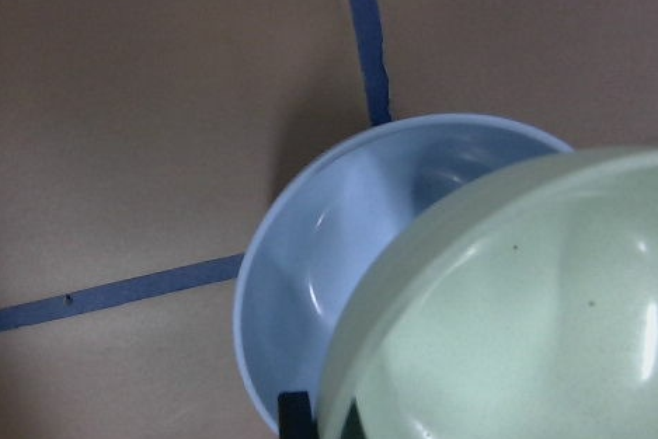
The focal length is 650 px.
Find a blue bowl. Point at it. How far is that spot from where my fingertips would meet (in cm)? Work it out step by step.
Where the fingertips would meet: pixel (316, 434), depth ≈ 16.0 cm
Blue bowl: pixel (341, 212), depth ≈ 25.0 cm
Ahead = object depth − fingertip depth = 25.0 − 16.0 = 9.0 cm
Right of the fingertips ≈ 1.6 cm
Down from the fingertips ≈ -5.3 cm
Total distance = √(ahead² + right² + down²) = √(9.0² + 1.6² + (-5.3)²) = 10.6 cm
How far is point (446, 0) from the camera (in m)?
0.240
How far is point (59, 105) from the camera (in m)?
0.246
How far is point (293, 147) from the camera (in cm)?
25.3
